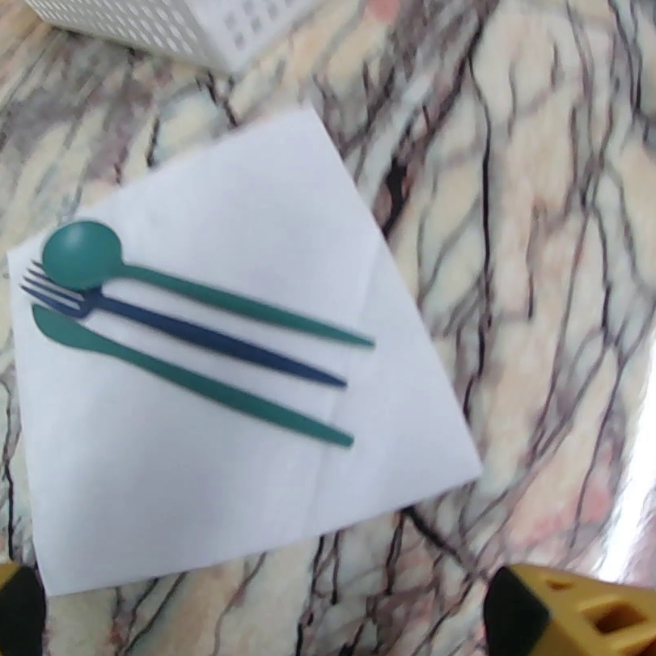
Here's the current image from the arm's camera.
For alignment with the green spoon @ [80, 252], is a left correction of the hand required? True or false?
True
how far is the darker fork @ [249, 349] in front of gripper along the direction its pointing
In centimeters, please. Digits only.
13.6
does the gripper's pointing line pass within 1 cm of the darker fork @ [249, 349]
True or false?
False
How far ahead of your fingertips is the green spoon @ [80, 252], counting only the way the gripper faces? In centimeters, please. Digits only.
19.0
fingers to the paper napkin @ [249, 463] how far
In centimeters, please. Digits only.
11.9
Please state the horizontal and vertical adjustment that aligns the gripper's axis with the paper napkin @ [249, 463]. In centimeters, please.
0.3 right, 5.9 down
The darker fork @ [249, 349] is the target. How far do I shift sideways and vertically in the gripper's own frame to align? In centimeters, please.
0.4 right, 2.5 down
